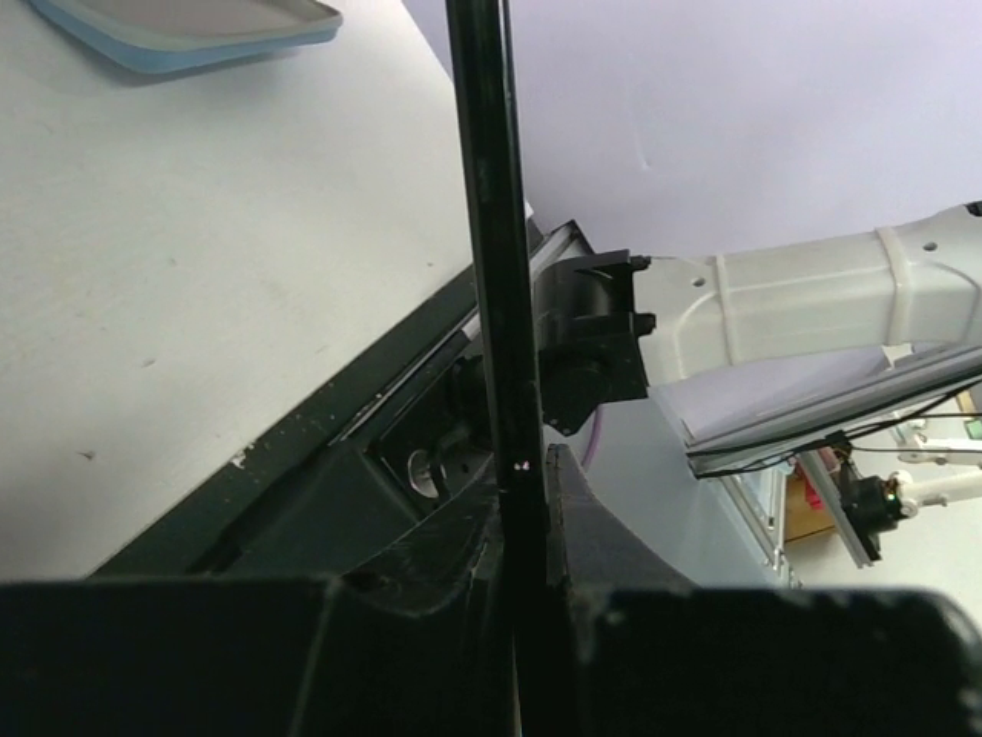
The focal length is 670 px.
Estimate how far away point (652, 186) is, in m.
0.663
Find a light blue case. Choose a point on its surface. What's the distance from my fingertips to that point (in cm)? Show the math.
Where the fingertips would meet: at (538, 452), depth ≈ 14.9 cm
Light blue case: at (164, 37), depth ≈ 33.7 cm
Ahead = object depth - fingertip depth = 33.7 - 14.9 = 18.8 cm
Right of the fingertips ≈ -19.8 cm
Down from the fingertips ≈ -19.1 cm
Total distance = sqrt(ahead^2 + right^2 + down^2) = sqrt(18.8^2 + (-19.8)^2 + (-19.1)^2) = 33.3 cm
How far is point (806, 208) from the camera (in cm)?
62.9
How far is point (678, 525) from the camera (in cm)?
67.2
